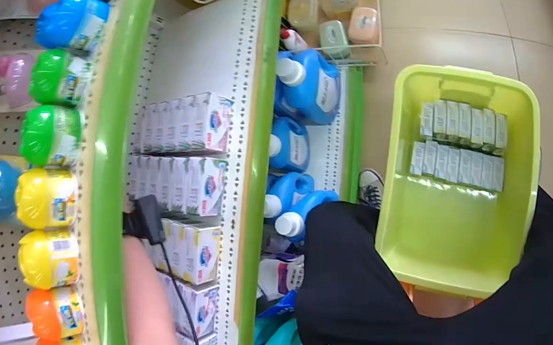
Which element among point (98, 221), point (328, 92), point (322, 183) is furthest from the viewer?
point (322, 183)

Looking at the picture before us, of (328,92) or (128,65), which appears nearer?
(128,65)

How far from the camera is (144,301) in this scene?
301 millimetres

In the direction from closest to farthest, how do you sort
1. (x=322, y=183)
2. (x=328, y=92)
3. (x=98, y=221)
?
1. (x=98, y=221)
2. (x=328, y=92)
3. (x=322, y=183)

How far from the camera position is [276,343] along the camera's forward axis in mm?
617

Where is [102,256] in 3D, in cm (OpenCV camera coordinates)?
(-17.4, 7.9, 24.2)

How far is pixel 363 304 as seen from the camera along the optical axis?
0.38 metres

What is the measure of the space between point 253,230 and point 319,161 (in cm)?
41.6

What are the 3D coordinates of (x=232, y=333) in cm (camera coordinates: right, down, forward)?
(-8.3, 30.3, 48.5)

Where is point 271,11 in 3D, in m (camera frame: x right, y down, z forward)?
(-0.007, -0.319, 0.507)

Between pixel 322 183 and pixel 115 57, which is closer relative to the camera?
pixel 115 57

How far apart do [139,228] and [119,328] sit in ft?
0.49

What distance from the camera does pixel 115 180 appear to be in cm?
25.1

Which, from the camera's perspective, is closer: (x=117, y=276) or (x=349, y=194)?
(x=117, y=276)

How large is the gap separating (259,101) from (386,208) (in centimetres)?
36.4

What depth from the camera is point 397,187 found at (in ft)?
2.78

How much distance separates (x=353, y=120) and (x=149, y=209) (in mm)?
634

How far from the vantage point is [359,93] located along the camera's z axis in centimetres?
83.4

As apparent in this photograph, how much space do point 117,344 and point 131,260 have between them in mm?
114

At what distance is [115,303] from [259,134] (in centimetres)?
35.1

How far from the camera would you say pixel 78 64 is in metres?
0.25

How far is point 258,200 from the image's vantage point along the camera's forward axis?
497 mm

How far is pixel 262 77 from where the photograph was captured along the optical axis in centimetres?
50.8
